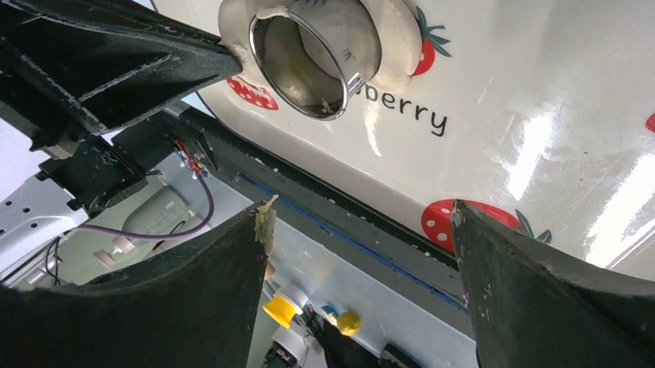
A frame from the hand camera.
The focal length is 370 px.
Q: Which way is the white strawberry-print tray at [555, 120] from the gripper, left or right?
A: Right.
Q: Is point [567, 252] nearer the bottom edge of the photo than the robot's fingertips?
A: Yes.
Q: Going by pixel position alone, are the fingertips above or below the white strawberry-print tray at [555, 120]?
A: Below.
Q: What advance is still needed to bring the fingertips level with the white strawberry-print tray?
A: 31 mm.
